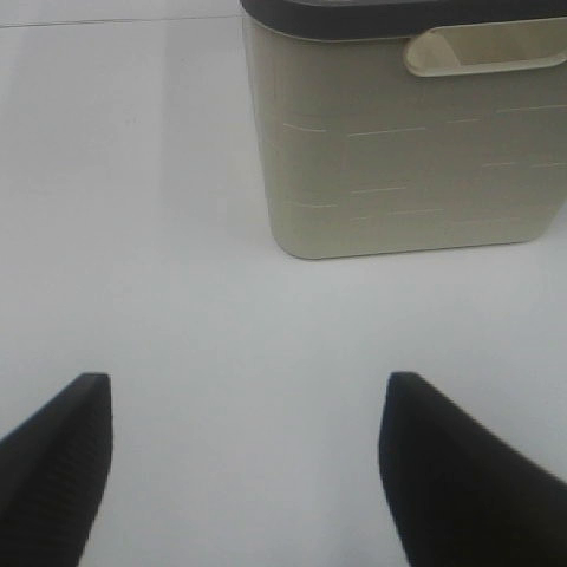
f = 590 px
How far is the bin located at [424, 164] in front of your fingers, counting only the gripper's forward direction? 25.4 cm
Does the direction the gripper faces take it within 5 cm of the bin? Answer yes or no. no
